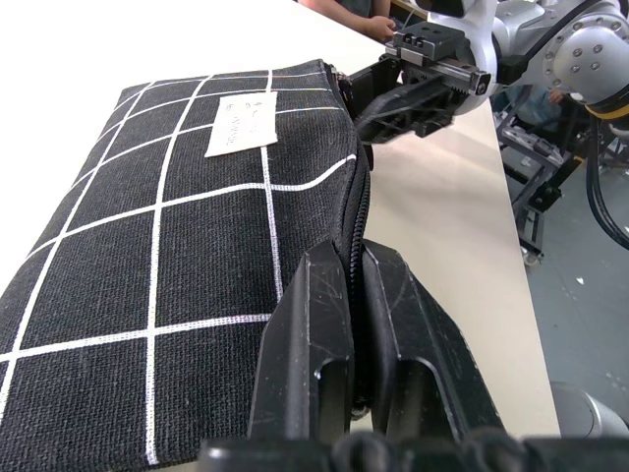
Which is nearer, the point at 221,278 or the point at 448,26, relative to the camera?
the point at 221,278

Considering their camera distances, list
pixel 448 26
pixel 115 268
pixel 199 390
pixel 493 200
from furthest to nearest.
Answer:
pixel 493 200
pixel 448 26
pixel 115 268
pixel 199 390

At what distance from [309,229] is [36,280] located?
94 millimetres

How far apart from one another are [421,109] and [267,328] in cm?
18.9

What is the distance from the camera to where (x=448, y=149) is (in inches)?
14.78

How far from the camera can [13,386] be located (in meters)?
0.103

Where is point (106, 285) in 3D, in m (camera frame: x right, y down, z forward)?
(-0.065, 0.016, 0.121)

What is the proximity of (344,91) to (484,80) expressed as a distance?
8.2 centimetres

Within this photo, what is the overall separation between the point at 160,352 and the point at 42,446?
35 mm

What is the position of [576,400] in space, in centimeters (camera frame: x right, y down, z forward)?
(21.8, 13.9, 31.7)

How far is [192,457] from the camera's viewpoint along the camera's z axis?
9.2cm

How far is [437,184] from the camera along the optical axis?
31.0 cm

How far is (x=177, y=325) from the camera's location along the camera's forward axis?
108mm

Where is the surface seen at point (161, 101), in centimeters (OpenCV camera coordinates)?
(-8.3, -7.1, 20.9)

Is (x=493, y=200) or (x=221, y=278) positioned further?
(x=493, y=200)

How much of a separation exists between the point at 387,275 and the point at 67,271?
111 mm

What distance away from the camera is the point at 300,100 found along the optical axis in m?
0.177

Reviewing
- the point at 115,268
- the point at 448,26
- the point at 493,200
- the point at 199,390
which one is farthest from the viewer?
the point at 493,200

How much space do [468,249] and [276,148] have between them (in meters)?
0.165

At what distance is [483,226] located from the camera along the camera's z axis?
28.8 centimetres

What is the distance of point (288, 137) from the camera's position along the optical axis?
151 millimetres

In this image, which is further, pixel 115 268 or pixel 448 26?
pixel 448 26

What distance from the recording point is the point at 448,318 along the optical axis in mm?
67
